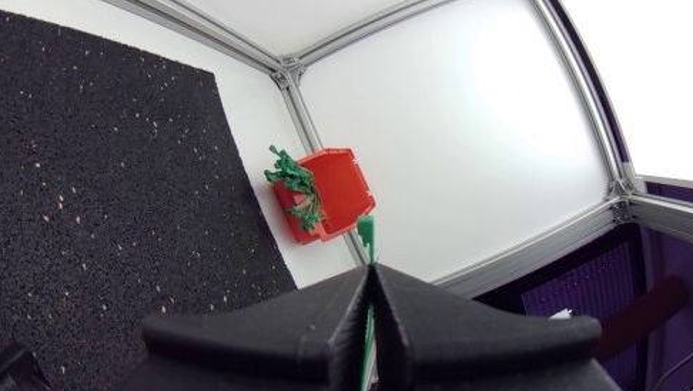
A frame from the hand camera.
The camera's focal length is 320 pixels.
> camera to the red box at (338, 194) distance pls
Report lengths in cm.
73.2 cm
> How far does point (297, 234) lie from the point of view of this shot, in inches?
22.8 in
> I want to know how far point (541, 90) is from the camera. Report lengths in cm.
71.3 cm
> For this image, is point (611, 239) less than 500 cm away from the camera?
yes
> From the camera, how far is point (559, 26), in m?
0.650 m
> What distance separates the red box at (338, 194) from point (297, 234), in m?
0.183 m
